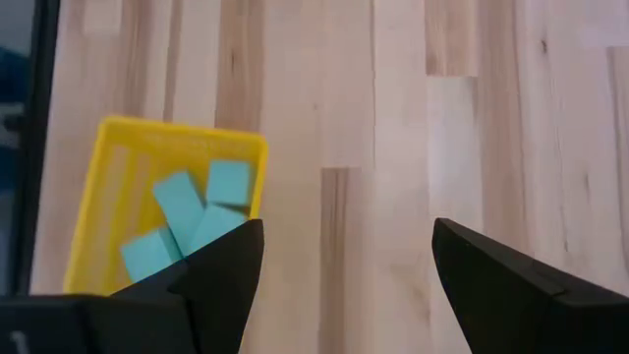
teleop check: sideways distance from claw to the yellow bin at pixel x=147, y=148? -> Looks like 14.3 cm to the left.
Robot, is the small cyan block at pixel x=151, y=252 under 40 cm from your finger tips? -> Yes
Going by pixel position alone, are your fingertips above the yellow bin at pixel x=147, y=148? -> No.
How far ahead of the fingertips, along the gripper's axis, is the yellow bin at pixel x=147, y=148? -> 14.3 cm more.
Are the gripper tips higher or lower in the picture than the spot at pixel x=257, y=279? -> In the picture, the gripper tips appear higher than the spot at pixel x=257, y=279.
